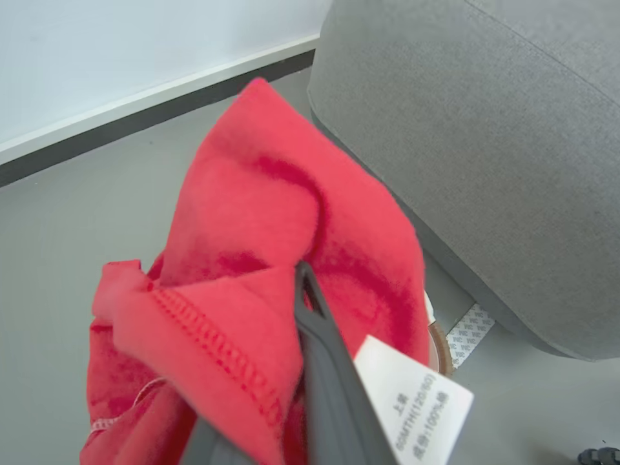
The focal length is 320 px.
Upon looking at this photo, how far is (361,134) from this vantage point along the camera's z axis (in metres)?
0.465

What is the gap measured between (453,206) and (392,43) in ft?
0.671

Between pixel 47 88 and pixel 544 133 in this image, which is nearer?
pixel 544 133

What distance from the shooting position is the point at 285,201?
10.2 centimetres

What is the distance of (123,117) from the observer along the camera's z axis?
527mm

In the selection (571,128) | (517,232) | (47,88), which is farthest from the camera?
(47,88)

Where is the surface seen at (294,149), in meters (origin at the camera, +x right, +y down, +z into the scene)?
(-0.005, -0.027, 0.102)

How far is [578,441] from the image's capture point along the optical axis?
0.450 metres

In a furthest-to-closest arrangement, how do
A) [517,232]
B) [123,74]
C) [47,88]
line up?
[123,74] → [47,88] → [517,232]

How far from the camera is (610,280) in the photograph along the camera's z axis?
31.4 cm

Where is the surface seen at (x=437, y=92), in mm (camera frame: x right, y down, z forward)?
(137, -151, 358)

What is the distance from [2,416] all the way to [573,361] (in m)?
0.818

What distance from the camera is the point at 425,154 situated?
400 millimetres

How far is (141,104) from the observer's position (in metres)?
0.533

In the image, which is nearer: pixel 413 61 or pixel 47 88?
pixel 413 61

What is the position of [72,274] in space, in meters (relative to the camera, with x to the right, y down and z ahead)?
(-0.350, 0.062, 0.423)

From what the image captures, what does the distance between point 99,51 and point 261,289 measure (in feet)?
1.781

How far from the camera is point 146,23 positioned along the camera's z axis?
456 mm

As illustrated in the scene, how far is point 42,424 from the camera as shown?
32.7cm

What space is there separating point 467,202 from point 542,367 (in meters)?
0.321

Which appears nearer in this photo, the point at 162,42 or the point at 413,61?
the point at 413,61

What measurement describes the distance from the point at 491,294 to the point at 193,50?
611 millimetres

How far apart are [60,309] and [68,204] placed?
0.593ft
